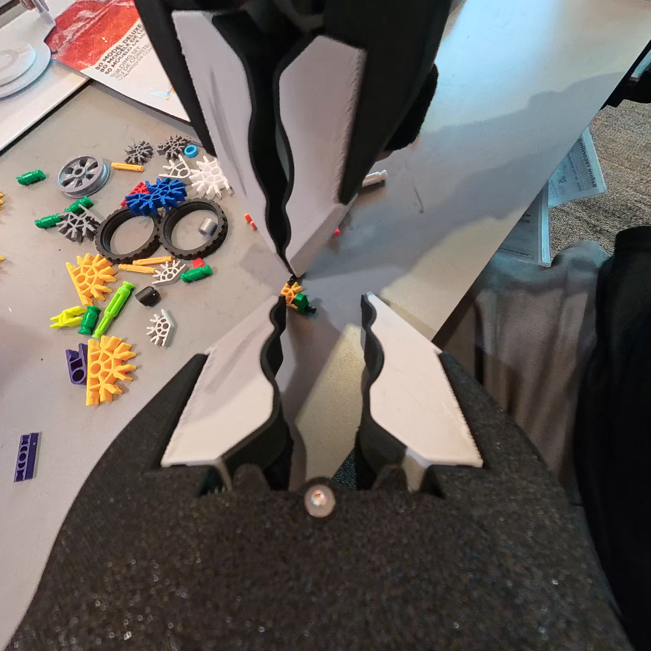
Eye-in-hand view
Along the viewing direction, how far away is point (354, 520), in m? Round it. -> about 0.05 metres
Along the viewing direction, how far away is point (634, 438), in m? Round it. -> about 0.16 metres
Along the viewing direction, how far away is point (177, 423), in m? Round it. -> about 0.07 metres
Along the viewing direction, how far away is point (629, 531), in m? Round it. -> about 0.15 metres
Along the viewing direction, how far away is point (372, 81), in m? Round it. -> about 0.07 metres
Along the viewing direction, how far away is point (349, 79), in m? Round it. -> about 0.07 metres
